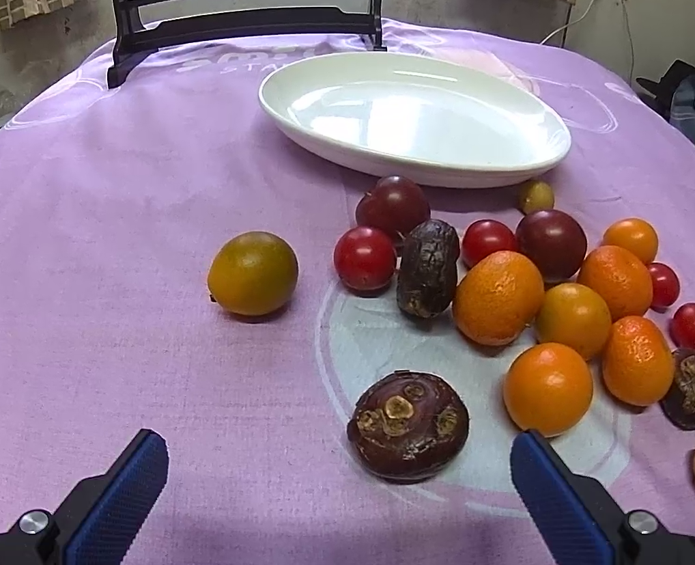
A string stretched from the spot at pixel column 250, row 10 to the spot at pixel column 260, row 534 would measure 57.9 centimeters.
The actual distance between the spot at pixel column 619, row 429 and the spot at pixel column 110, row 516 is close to 19.9 centimeters.
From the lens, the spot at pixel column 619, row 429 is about 15.6 centimeters away.
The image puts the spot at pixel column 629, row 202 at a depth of 29.2 centimeters.
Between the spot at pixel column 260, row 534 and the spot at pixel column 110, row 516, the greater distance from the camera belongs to the spot at pixel column 260, row 534.
